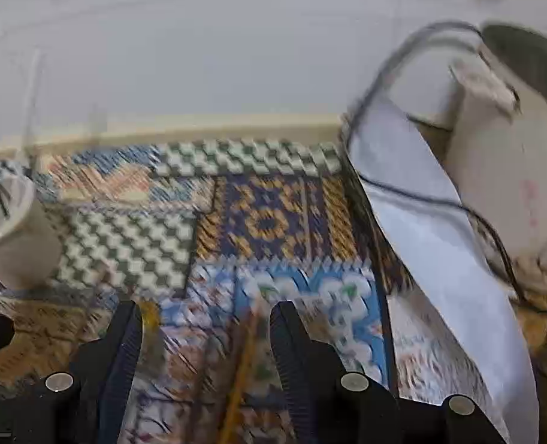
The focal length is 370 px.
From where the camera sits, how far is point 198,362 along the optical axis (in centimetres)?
27.6

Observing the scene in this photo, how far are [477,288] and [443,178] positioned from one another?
0.11 m

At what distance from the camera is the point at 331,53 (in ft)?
1.21

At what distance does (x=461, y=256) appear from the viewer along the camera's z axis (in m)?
0.33

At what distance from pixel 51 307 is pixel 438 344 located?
13.61 inches

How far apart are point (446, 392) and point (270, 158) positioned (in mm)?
311

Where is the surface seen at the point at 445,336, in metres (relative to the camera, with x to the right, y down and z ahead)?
(0.137, 0.087, 0.257)

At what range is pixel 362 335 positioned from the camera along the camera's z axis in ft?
0.97

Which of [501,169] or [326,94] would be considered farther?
[326,94]

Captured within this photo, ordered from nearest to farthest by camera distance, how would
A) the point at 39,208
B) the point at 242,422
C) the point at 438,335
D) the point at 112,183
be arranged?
the point at 242,422
the point at 438,335
the point at 39,208
the point at 112,183

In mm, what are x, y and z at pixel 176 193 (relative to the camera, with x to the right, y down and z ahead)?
(-107, -32, 401)

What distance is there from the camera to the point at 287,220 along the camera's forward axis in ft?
1.24

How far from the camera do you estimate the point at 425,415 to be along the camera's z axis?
0.242 feet

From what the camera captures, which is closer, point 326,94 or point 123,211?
point 123,211

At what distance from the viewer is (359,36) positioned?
355 millimetres

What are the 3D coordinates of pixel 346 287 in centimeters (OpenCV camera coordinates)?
(6.7, 5.8, 32.9)

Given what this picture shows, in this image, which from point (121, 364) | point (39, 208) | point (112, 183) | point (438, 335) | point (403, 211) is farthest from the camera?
point (112, 183)

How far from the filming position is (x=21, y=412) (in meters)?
0.06

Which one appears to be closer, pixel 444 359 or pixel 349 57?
pixel 444 359

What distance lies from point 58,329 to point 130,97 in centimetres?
26.9

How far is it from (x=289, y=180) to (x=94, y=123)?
0.25 meters

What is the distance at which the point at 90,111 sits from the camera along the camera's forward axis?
0.39 m

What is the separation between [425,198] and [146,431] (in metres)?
0.32
